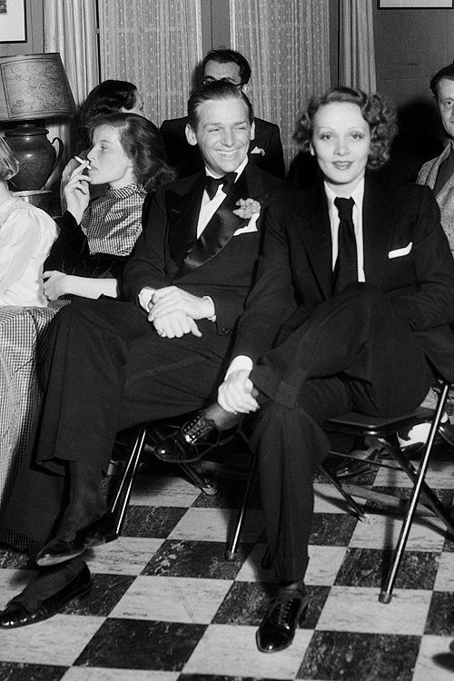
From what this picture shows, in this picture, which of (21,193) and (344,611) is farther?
(21,193)

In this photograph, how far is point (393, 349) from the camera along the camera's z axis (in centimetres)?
272

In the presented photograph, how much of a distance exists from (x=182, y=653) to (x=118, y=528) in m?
0.80

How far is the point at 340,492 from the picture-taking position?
11.0 ft

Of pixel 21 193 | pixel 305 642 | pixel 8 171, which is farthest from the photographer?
pixel 21 193

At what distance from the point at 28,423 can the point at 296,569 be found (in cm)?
121

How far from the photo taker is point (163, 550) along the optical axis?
3.20m

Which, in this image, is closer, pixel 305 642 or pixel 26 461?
pixel 305 642

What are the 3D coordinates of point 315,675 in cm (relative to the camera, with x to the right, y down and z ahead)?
(21, 79, 240)

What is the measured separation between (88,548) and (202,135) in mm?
1452

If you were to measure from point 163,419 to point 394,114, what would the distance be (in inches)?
46.7

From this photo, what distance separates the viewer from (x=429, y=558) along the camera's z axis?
3.04 metres

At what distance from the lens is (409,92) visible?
6.42 m

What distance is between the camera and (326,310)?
2.67 meters

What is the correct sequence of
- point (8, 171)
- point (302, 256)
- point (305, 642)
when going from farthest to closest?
point (8, 171) → point (302, 256) → point (305, 642)

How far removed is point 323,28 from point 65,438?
4424mm

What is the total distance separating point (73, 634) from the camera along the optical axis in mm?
2666

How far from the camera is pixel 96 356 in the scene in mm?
3020

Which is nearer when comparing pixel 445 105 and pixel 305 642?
pixel 305 642

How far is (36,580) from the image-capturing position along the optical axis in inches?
111

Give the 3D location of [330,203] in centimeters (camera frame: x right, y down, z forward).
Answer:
(32, -42, 311)

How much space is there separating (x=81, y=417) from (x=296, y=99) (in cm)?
410

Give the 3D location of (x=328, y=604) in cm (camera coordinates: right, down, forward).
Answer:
(28, 73, 278)
